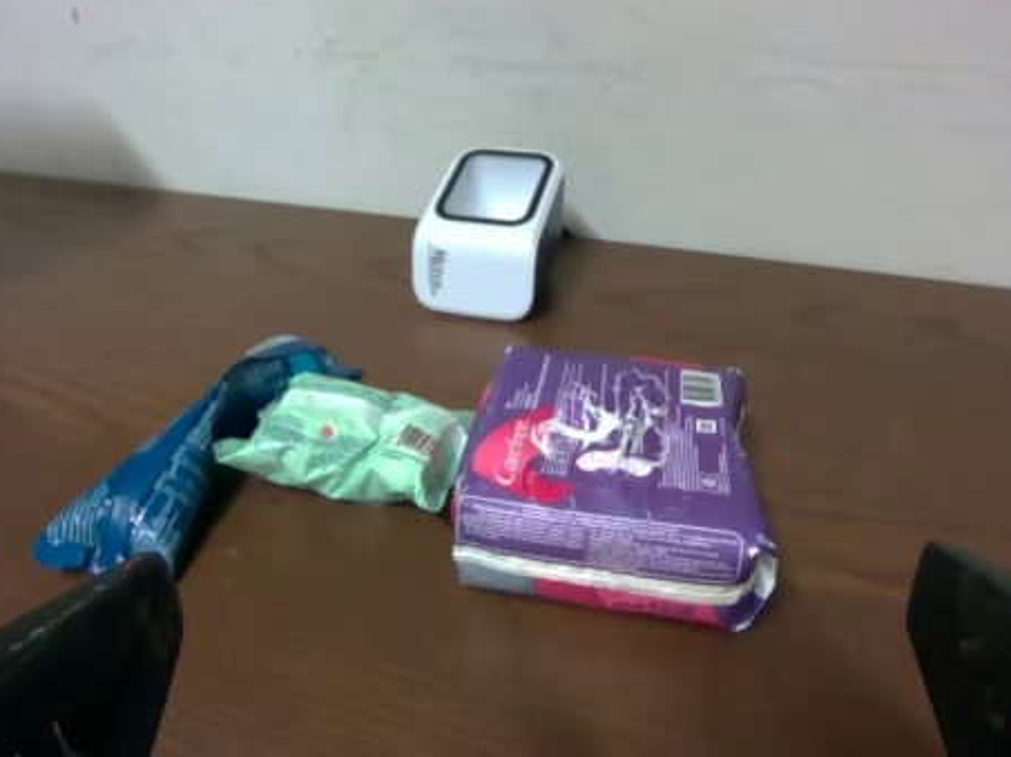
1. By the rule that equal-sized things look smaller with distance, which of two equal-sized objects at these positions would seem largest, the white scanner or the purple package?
The purple package.
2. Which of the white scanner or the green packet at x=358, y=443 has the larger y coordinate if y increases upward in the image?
The white scanner.
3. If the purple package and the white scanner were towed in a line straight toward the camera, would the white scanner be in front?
No.
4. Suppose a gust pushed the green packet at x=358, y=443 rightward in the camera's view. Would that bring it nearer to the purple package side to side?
Yes.
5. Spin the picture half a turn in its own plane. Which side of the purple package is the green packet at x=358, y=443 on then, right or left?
Right.
